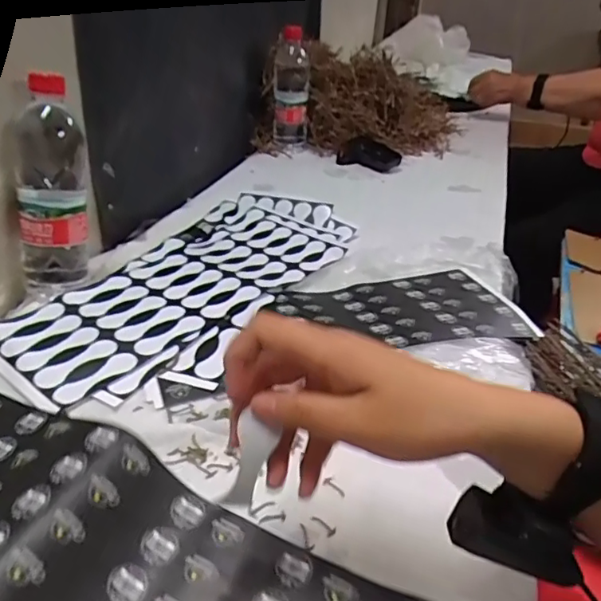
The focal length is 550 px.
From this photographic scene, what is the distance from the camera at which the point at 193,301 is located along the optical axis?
569 mm

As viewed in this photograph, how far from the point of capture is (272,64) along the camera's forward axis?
101.5 centimetres

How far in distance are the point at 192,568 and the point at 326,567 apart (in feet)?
0.269

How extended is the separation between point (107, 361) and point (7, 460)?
0.118 meters

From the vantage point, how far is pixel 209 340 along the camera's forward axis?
52.0cm

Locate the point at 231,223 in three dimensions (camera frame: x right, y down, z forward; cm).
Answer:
(-9.6, -10.7, 76.2)

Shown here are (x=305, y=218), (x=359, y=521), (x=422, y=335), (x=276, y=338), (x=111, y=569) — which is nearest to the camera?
(x=276, y=338)

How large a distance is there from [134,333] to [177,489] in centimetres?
18.5

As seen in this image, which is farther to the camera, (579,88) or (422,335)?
(579,88)

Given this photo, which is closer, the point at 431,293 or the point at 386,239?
the point at 431,293

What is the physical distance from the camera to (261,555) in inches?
13.61

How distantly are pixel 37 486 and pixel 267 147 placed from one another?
83.5 centimetres

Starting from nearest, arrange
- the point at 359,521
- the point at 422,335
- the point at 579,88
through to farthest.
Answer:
the point at 359,521, the point at 422,335, the point at 579,88

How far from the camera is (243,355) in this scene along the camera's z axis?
0.279 metres

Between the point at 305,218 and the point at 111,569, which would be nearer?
the point at 111,569

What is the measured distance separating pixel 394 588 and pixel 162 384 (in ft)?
0.797

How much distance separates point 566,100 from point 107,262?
40.89 inches

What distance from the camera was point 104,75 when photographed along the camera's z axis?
0.601 metres

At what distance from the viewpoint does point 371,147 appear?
1.034 metres

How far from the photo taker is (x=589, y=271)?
1.103 meters

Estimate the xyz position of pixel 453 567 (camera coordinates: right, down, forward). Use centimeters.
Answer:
(9.7, 17.0, 34.9)

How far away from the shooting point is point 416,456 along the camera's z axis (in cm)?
25.7

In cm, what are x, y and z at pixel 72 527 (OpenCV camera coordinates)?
(-13.4, 13.4, 32.3)
